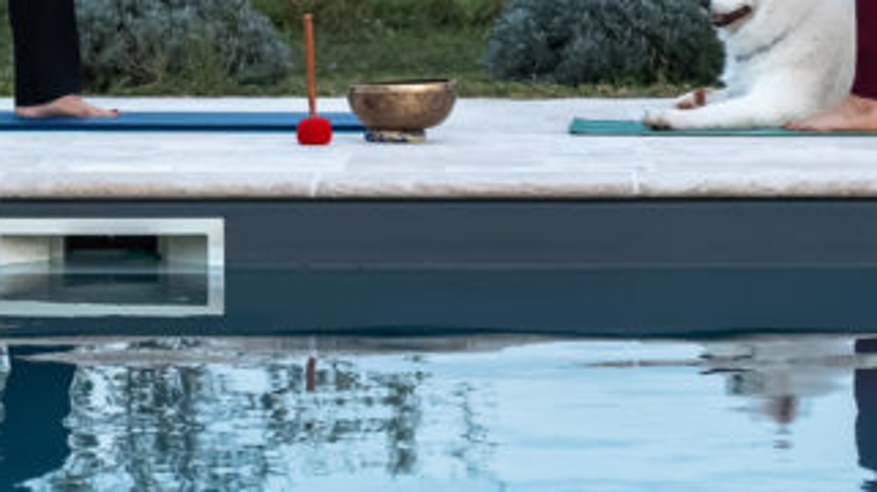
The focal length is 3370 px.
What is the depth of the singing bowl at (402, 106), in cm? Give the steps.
Opposite edges: (347, 102), (458, 97)
Real span ≈ 35.0 cm
Apparent span = √((458 - 347)² + (102 - 97)²) = 111 px
Depth = focal length × real span / apparent span = 3370 × 35.0 / 111 = 1062.6 cm
